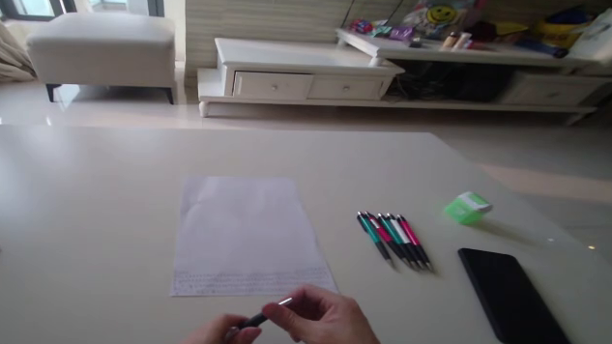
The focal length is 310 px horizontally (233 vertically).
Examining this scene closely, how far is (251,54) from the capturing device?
5.197 ft

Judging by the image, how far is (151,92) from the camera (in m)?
1.643

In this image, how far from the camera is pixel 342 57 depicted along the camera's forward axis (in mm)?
1799

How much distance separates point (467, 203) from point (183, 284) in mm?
482

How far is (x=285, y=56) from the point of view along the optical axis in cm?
165.3

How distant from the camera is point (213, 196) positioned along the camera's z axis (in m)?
0.505

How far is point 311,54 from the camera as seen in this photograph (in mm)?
1772

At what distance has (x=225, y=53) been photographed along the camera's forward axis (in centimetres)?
151.6

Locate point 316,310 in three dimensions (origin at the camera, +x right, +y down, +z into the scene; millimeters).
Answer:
(11, 175, 287)

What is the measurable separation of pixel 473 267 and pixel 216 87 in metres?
1.537

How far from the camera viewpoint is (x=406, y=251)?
1.620ft

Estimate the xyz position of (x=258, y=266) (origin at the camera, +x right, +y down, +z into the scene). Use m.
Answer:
(-0.063, 0.171, 0.399)

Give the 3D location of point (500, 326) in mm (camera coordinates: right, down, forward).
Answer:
(228, 250, 416)

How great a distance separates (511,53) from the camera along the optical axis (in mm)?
1870
